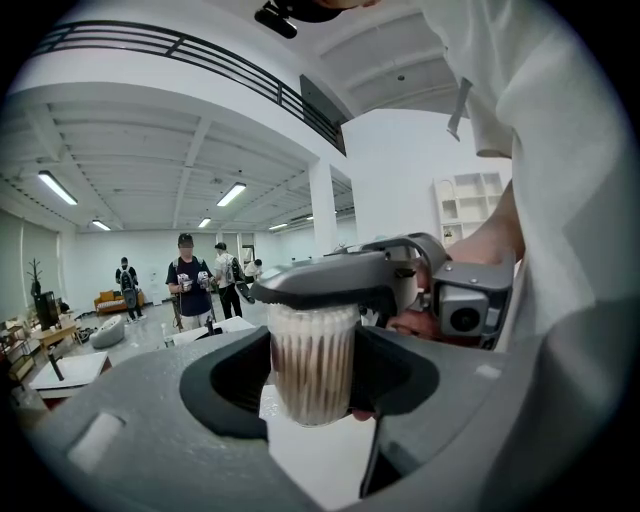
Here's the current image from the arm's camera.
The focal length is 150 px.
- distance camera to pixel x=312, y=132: 1.9 m
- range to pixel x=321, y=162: 2.0 m
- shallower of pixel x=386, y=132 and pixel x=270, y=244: pixel x=386, y=132
